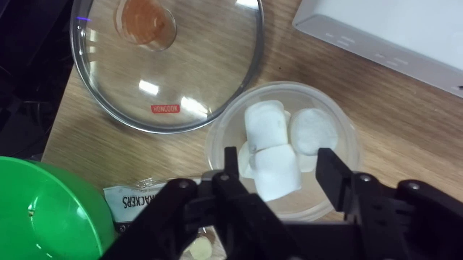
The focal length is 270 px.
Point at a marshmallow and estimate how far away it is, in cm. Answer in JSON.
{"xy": [312, 129], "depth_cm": 16.4}
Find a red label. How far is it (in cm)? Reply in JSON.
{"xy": [158, 108], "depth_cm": 22.3}
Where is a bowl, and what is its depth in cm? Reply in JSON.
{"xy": [288, 208], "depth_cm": 23.0}
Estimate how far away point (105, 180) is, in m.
0.257
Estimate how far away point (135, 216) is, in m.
0.240
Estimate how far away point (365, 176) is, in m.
0.125
